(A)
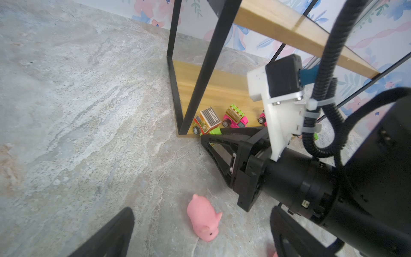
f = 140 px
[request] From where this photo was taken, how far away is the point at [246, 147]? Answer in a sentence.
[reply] I'd estimate 15.5 centimeters.
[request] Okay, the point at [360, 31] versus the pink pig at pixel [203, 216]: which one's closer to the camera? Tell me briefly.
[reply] The pink pig at pixel [203, 216], I think.
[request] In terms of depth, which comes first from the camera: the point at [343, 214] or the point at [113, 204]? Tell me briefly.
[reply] Should be the point at [343, 214].
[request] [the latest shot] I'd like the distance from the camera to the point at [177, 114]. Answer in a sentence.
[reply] I'd estimate 24.8 centimeters.
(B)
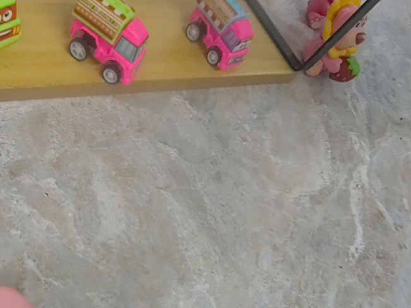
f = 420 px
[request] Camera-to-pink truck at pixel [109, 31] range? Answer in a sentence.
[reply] It's 22.9 centimeters away.
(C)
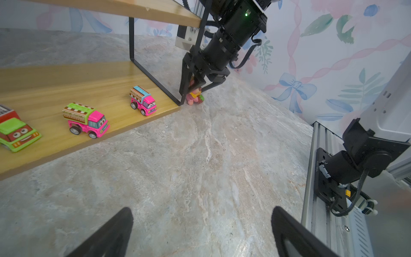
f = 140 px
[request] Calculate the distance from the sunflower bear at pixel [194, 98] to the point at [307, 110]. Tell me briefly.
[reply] 52.8 centimeters
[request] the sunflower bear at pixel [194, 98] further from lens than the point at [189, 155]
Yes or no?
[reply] Yes.
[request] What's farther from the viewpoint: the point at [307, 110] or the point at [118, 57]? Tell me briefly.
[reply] The point at [307, 110].
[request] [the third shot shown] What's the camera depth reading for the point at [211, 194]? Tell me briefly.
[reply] 23.9 centimeters from the camera.
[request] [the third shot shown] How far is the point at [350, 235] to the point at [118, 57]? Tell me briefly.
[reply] Best guess: 66.1 centimeters.
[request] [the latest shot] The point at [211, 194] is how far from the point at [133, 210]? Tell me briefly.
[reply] approx 11.6 centimeters
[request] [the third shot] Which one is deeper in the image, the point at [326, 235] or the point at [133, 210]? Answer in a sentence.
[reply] I think the point at [326, 235].
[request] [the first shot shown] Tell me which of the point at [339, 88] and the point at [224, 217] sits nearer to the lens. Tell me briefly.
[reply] Should be the point at [224, 217].
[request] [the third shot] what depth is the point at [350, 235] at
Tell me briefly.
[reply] Approximately 28.4 centimeters.
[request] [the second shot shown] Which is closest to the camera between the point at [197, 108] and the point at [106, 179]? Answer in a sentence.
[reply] The point at [106, 179] is closer to the camera.
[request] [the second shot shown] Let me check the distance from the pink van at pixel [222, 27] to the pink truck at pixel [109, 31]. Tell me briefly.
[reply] Around 9.4 centimeters.
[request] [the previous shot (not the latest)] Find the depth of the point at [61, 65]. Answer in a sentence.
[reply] I'd estimate 23.1 centimeters.
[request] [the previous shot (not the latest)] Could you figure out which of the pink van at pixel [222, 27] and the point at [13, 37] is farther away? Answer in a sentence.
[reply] The more distant is the pink van at pixel [222, 27].
